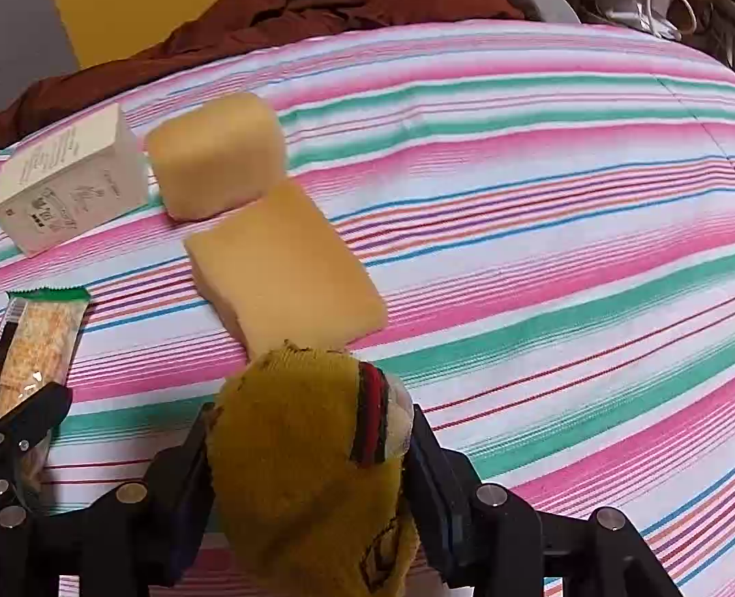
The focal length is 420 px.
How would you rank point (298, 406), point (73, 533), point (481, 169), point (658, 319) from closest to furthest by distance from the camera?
point (73, 533) < point (298, 406) < point (658, 319) < point (481, 169)

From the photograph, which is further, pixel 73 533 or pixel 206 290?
pixel 206 290

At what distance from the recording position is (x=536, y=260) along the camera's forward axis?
0.604 feet

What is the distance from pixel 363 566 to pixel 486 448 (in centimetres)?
7.7

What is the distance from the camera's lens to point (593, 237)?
0.19 meters

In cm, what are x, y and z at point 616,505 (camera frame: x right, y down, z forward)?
(9.7, 7.6, 12.4)

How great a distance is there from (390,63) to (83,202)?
232 mm

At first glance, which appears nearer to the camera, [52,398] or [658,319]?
[52,398]

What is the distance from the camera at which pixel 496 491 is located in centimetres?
7.8

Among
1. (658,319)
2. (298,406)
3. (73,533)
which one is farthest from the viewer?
(658,319)

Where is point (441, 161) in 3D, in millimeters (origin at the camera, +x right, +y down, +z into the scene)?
(42, -74, 219)

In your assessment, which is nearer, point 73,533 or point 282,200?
point 73,533

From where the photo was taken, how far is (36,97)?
0.950 ft

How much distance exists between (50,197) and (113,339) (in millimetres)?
96

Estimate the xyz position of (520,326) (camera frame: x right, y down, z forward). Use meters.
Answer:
(0.064, 0.011, 0.168)

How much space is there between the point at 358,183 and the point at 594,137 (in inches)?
6.28

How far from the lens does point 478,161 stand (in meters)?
0.22

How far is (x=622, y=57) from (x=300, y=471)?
0.42 meters

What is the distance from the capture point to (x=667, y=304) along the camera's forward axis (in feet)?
0.55

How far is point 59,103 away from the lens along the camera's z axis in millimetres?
297

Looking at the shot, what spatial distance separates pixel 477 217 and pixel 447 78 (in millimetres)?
132

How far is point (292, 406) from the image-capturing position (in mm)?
88

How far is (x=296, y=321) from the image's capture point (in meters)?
0.14
